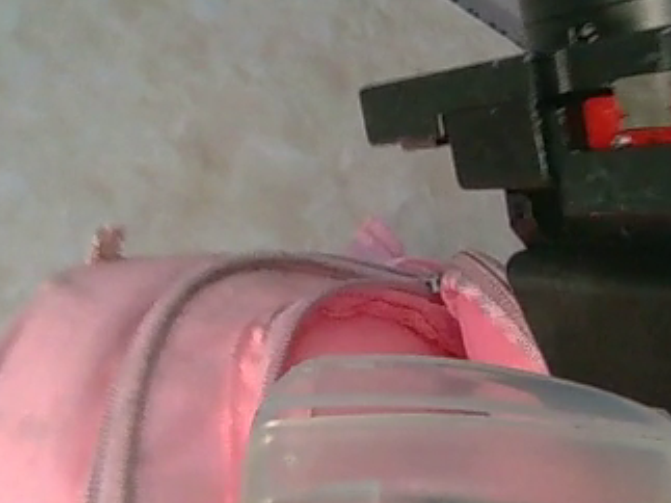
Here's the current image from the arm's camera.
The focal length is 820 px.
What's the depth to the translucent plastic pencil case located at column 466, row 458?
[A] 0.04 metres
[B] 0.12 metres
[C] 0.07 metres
C
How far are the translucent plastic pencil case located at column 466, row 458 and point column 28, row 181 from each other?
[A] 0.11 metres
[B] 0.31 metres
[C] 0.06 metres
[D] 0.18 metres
B
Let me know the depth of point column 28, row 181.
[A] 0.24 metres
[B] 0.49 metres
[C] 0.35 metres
C
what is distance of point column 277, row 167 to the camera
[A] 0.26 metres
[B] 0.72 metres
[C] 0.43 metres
C
